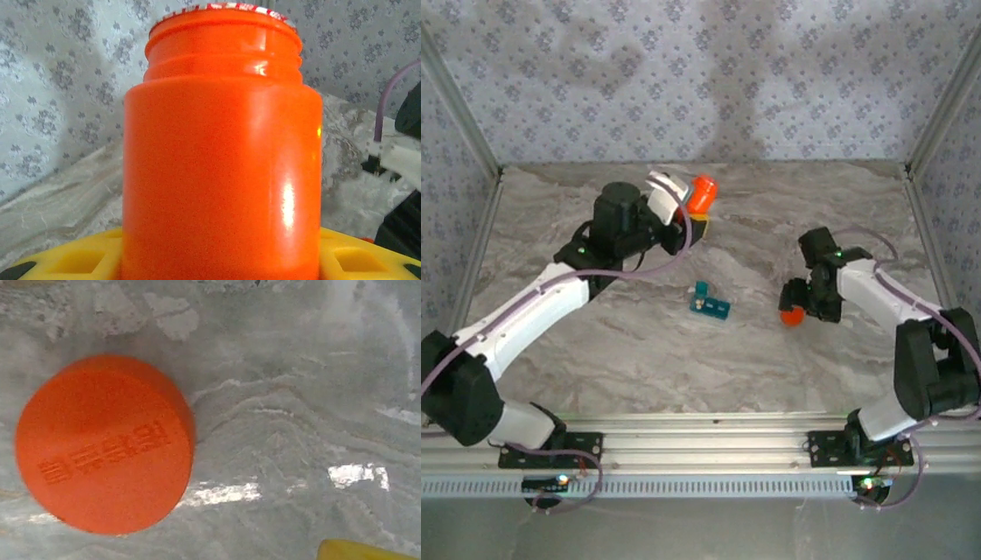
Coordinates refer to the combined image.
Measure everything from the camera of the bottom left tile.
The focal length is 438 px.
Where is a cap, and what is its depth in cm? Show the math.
Position in the image: (104, 443)
Edge pixels: (14, 434), (192, 454)
Size in the image = √((192 - 14)² + (454 - 434)²) = 179 px
Actual size ≈ 5.0 cm
Distance = focal length × actual size / size in the image = 438 × 5.0 / 179 = 12.2 cm
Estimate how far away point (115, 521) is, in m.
0.127
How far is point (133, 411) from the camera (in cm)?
11.6
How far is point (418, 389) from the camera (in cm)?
12.2
